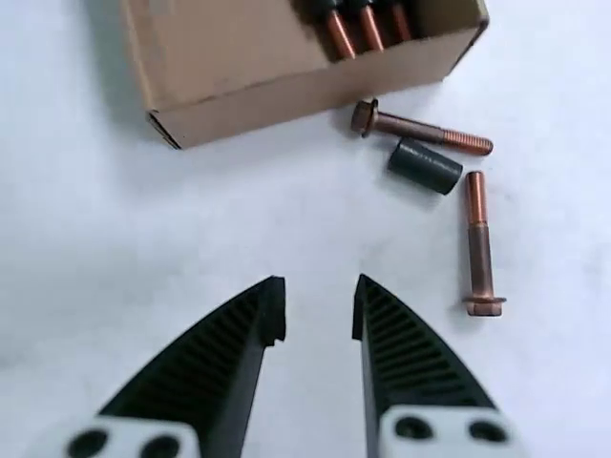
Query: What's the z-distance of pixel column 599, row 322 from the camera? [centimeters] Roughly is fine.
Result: It's 22cm away.
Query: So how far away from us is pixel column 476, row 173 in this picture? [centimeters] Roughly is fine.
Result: That's 22cm.
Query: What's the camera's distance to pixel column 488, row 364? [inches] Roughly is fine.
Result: Roughly 9in from the viewpoint.
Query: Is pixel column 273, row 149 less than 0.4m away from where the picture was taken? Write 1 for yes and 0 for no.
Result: 1
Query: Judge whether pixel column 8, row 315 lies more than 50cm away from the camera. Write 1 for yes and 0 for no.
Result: 0
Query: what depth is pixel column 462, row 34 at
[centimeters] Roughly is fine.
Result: The camera is 19cm from pixel column 462, row 34.
